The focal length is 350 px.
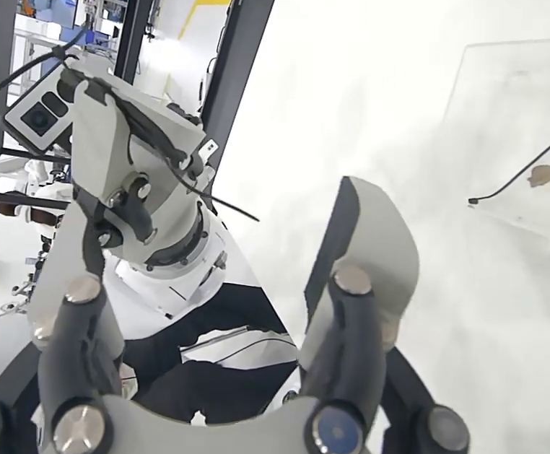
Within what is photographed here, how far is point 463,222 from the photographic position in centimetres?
25.2

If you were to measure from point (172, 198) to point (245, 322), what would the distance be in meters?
0.769

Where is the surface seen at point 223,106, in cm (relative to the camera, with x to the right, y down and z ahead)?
(-16.3, -37.0, 103.1)

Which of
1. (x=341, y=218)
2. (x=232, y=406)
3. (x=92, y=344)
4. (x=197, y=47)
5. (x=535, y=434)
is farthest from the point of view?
(x=197, y=47)

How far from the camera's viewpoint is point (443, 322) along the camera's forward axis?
261 millimetres

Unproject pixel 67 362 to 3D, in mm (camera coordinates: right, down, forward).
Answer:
(-42, 28, 69)

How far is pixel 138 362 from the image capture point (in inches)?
36.71

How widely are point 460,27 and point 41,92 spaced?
0.991 ft

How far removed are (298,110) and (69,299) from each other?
1.216ft

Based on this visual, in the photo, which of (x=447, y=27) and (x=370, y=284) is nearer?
(x=370, y=284)

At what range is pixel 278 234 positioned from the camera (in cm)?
42.6

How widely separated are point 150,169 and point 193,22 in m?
2.706

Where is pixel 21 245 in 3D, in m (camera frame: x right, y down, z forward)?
(-2.893, 0.259, 3.629)

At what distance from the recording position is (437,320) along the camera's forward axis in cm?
26.5

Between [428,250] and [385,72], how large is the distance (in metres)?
0.158

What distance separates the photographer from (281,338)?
96.1 centimetres

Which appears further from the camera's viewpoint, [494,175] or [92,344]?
[494,175]

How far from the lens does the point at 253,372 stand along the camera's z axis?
818 mm

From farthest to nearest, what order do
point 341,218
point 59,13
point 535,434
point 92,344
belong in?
point 59,13 > point 535,434 > point 341,218 > point 92,344

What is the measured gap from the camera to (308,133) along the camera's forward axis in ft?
1.285

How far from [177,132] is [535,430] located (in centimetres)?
24.8

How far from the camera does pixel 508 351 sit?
0.228 metres

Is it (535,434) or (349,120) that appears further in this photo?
(349,120)
